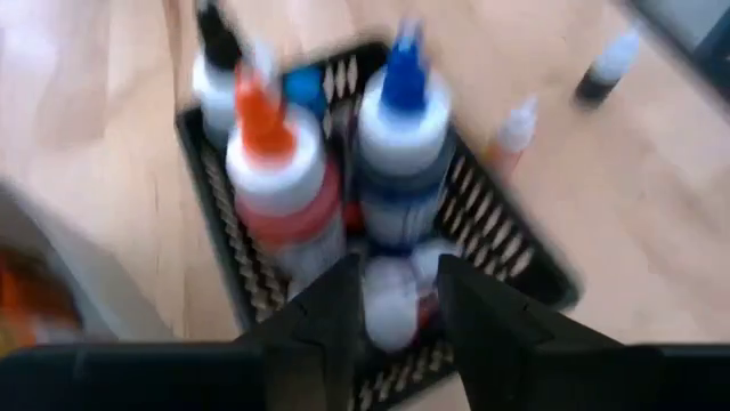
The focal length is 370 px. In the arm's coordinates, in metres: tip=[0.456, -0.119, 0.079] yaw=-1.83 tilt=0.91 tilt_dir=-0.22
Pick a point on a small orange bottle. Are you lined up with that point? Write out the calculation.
Small orange bottle: pixel (513, 133)
Spot straight below the gripper: (399, 318)
Error right in the image: about 0.060 m
Error up in the image: about 0.086 m
Image right, in the arm's axes = (cos(yaw), sin(yaw)) = (cos(-1.83), sin(-1.83)) = (-0.256, -0.967)
Image up, in the arm's axes = (-sin(yaw), cos(yaw)) = (0.967, -0.256)
Move = error right * image right + error up * image up = 0.060 * (-0.256, -0.967) + 0.086 * (0.967, -0.256) = (0.068, -0.080) m
Target = tip + move = (0.456, -0.119) + (0.068, -0.080) = (0.524, -0.199) m
Distance to move = sqrt(0.068^2 + (-0.080)^2) = 0.105 m
Lined up (within 0.02 m)? 0.105 >= 0.02, so no
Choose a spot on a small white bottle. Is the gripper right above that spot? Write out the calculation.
Small white bottle: pixel (382, 325)
Spot straight below the gripper: (399, 318)
Error right in the image: about -0.007 m
Error up in the image: about -0.003 m
Image right, in the arm's axes = (cos(yaw), sin(yaw)) = (cos(-1.83), sin(-1.83)) = (-0.256, -0.967)
Image up, in the arm's axes = (-sin(yaw), cos(yaw)) = (0.967, -0.256)
Move = error right * image right + error up * image up = -0.007 * (-0.256, -0.967) + (-0.003) * (0.967, -0.256) = (-0.001, 0.008) m
Target = tip + move = (0.456, -0.119) + (-0.001, 0.008) = (0.455, -0.111) m
Distance to move = sqrt((-0.001)^2 + 0.008^2) = 0.008 m
Lined up (within 0.02 m)? 0.008 < 0.02, so yes
